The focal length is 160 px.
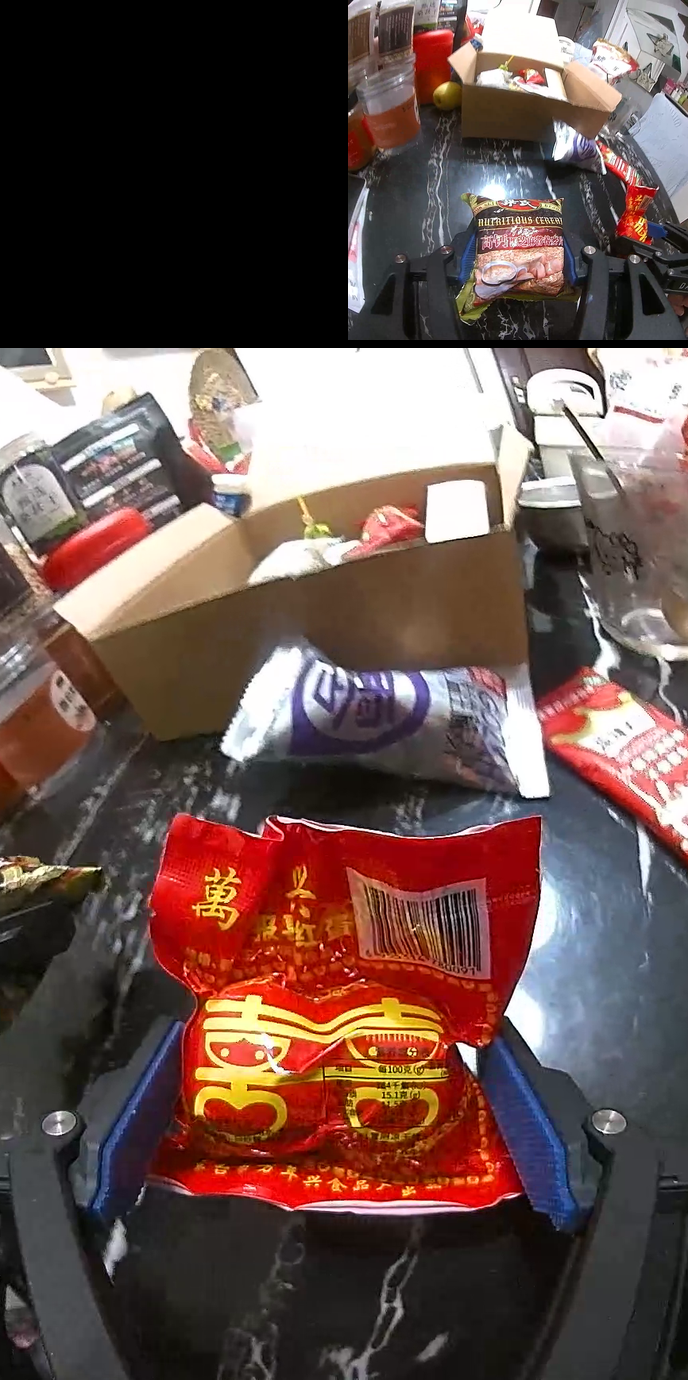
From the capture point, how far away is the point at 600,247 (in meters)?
0.164

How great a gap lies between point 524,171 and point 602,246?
0.471 ft

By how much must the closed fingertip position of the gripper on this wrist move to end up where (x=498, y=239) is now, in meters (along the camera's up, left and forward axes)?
(0.005, 0.008, -0.052)

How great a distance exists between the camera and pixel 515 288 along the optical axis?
2.51 inches

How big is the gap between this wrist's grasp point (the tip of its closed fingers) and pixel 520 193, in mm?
64

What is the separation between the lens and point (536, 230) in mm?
81

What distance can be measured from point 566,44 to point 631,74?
196.2 cm

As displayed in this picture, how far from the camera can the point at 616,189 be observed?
9.30 inches

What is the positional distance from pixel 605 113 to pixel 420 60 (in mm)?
324

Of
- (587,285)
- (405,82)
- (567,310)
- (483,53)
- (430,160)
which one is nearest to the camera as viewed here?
(587,285)

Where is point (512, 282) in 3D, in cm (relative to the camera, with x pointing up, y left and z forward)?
(-5.4, 0.2, 6.3)

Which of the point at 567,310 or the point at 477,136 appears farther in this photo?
the point at 477,136

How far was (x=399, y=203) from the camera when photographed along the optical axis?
0.144 metres

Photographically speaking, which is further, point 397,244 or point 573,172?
point 573,172

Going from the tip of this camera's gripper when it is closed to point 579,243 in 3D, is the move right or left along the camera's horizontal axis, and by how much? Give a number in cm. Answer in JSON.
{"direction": "right", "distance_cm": 3.7}

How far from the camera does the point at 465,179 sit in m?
0.187

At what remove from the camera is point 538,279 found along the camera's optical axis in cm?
6.5

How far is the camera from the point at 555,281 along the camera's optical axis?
66 mm

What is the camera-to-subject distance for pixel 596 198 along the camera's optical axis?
0.213 metres

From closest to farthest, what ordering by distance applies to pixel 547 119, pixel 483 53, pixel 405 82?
pixel 405 82 < pixel 547 119 < pixel 483 53

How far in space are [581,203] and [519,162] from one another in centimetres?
10.3

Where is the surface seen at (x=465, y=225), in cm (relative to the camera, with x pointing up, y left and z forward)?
(-5.6, 5.4, 15.1)

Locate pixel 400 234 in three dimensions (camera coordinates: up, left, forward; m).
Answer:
(-0.065, 0.123, 0.123)

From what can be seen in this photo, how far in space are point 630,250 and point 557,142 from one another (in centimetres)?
14.7

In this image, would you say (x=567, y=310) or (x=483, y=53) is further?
(x=483, y=53)

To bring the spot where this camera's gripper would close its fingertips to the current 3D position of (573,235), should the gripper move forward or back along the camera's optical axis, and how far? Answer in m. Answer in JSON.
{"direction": "back", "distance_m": 0.041}

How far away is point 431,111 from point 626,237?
0.347 meters
